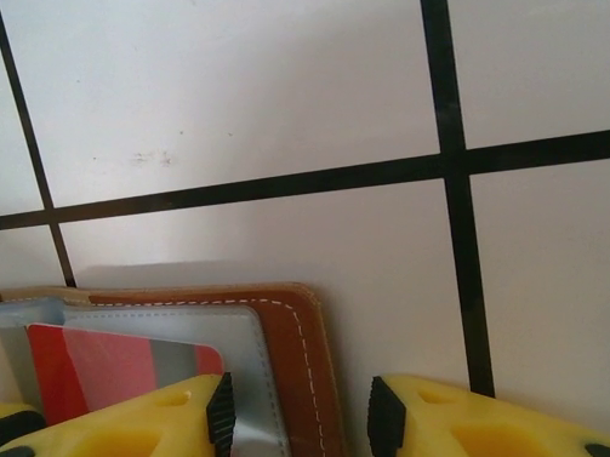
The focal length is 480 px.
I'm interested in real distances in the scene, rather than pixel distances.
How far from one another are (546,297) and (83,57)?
0.102 metres

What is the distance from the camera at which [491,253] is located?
0.250ft

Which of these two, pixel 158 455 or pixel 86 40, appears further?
pixel 86 40

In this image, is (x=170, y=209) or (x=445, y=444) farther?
(x=170, y=209)

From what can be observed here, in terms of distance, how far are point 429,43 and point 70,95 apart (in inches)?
3.16

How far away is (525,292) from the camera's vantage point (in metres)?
0.076

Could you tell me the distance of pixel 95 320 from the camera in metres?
0.112

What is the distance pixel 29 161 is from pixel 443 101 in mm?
102

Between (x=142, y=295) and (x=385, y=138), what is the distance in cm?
6.6

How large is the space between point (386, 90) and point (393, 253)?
0.028 meters

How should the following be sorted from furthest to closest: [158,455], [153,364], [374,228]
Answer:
[153,364]
[374,228]
[158,455]

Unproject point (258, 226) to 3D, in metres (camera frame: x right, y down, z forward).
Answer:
(-0.009, 0.000, 0.094)

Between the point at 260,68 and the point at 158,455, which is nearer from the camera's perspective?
the point at 158,455

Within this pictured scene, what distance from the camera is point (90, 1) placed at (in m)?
0.098

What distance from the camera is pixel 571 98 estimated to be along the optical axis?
0.066m

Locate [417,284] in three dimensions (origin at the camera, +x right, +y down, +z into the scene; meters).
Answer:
(0.019, 0.010, 0.083)

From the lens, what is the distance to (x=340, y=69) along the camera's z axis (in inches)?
3.11

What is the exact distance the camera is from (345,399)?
96 millimetres

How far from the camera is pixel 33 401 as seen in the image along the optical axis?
0.432ft

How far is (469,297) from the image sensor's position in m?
0.080

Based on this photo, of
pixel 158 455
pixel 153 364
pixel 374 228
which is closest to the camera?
pixel 158 455

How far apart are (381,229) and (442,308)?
0.055 ft

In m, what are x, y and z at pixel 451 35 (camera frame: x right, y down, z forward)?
(0.022, -0.029, 0.070)
